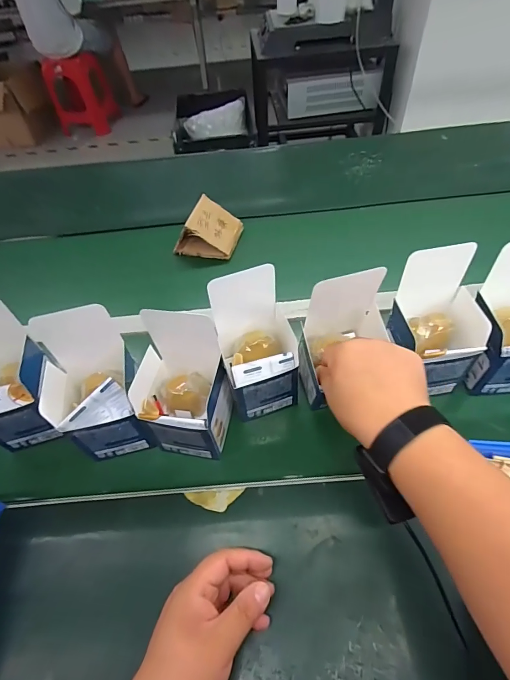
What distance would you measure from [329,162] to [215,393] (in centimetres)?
71.7

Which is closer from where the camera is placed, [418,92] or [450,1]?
[450,1]

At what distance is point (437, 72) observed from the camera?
5.601ft

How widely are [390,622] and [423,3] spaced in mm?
2194

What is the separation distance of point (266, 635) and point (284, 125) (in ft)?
7.38

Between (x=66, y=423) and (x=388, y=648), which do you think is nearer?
(x=388, y=648)

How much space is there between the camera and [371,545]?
14.66 inches

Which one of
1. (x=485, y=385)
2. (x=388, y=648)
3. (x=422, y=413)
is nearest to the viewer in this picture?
(x=422, y=413)

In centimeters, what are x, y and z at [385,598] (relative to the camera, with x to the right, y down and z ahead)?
(12.7, 25.2, 34.7)

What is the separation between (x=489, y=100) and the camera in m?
1.83

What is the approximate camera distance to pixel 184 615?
0.29m

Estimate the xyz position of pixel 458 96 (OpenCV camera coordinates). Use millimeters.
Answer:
(1037, -1239, 1812)

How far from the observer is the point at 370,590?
353 millimetres

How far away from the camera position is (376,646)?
328 millimetres

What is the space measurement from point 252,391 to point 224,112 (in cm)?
251.7

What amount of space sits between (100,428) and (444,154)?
0.91 m

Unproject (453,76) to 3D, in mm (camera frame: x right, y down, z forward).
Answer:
(968, -1284, 1734)

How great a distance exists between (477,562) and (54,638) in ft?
1.38

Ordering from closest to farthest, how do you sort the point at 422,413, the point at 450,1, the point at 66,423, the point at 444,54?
the point at 422,413, the point at 66,423, the point at 450,1, the point at 444,54

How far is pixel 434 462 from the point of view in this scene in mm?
261

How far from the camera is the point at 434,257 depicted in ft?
1.32

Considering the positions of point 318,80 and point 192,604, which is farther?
point 318,80

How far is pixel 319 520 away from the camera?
39.3 centimetres
